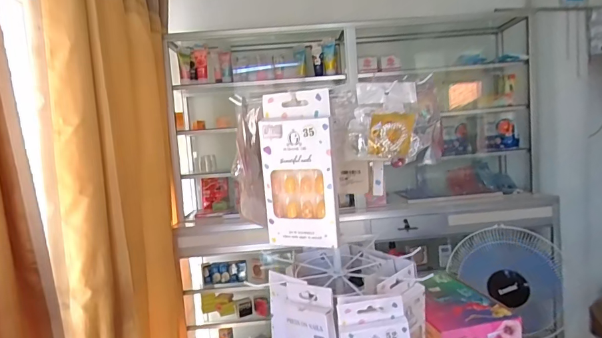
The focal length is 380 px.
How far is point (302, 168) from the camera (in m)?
0.34
